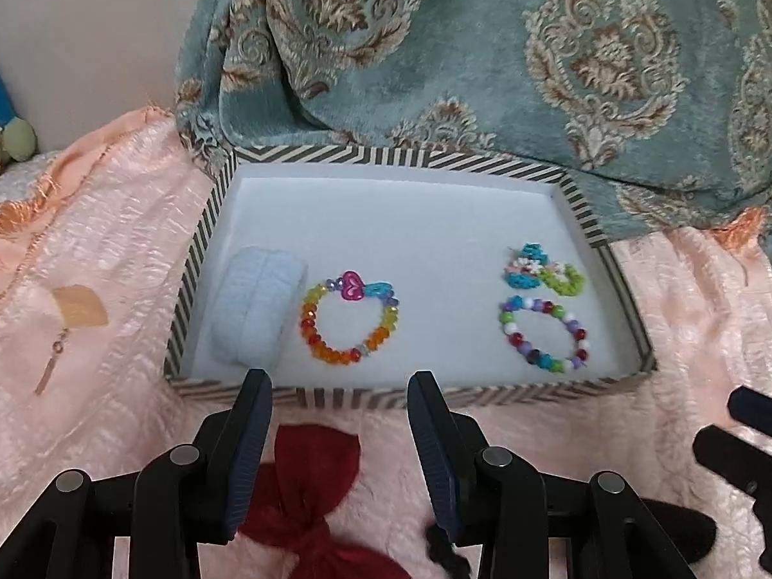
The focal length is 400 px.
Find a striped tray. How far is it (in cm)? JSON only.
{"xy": [430, 159], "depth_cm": 34.7}
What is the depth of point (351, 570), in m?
0.16
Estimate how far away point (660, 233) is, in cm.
32.8
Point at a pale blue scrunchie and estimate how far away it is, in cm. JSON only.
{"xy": [258, 293], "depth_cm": 23.9}
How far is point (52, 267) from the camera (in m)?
0.30
